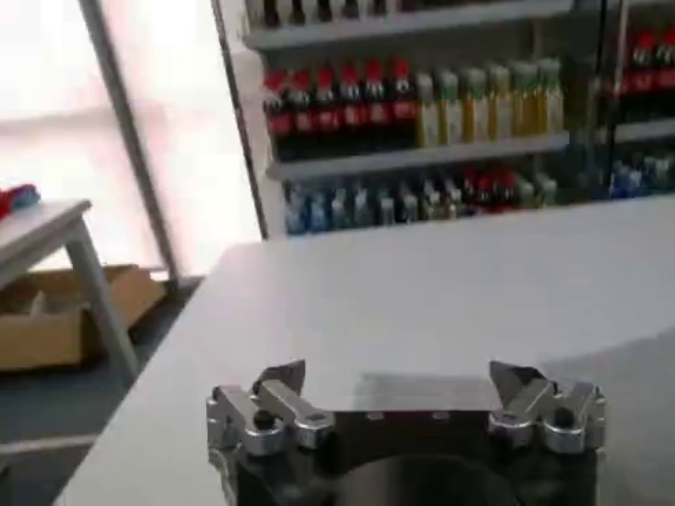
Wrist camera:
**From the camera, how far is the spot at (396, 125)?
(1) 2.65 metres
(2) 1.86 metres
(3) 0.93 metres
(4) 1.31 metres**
4

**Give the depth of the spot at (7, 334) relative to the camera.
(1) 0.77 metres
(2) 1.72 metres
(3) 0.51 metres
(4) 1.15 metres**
2

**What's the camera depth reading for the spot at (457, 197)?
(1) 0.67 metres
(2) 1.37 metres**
2

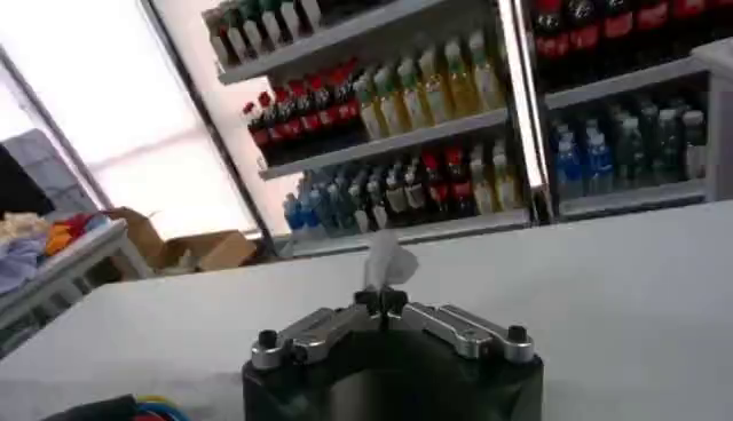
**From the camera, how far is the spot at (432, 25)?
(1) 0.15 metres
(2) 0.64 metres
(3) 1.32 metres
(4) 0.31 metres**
3

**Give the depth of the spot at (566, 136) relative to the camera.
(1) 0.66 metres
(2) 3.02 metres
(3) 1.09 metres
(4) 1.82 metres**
3

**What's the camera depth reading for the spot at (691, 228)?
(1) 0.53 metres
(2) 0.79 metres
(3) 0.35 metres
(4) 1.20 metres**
3

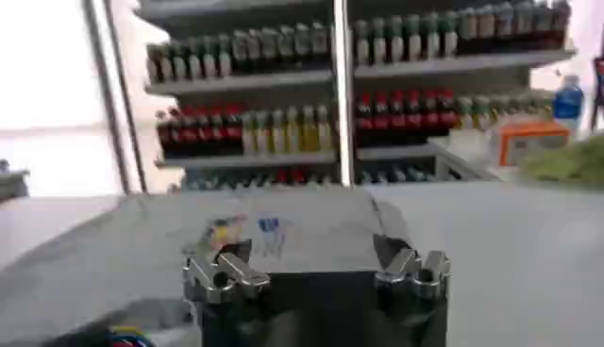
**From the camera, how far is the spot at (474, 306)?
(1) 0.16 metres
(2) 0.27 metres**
2

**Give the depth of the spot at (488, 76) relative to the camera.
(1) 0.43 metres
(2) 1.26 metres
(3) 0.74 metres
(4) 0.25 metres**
2

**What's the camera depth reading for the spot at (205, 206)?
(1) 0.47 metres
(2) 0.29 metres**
1

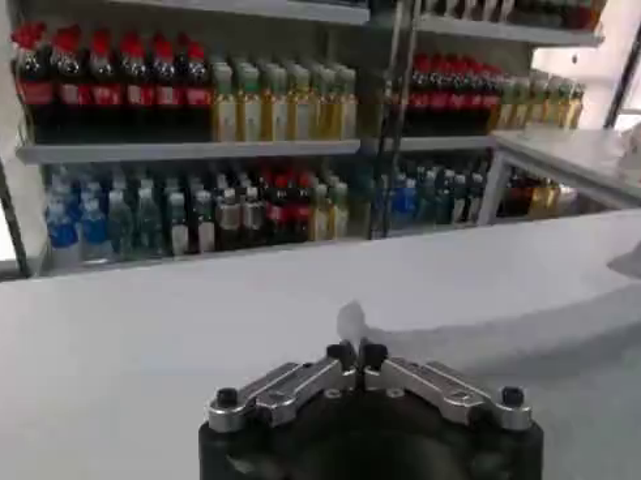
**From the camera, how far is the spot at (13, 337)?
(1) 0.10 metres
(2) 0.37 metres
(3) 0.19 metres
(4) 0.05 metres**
2

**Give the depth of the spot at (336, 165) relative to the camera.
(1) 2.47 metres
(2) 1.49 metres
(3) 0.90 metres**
2

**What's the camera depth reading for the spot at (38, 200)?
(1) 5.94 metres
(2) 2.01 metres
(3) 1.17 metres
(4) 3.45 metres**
3

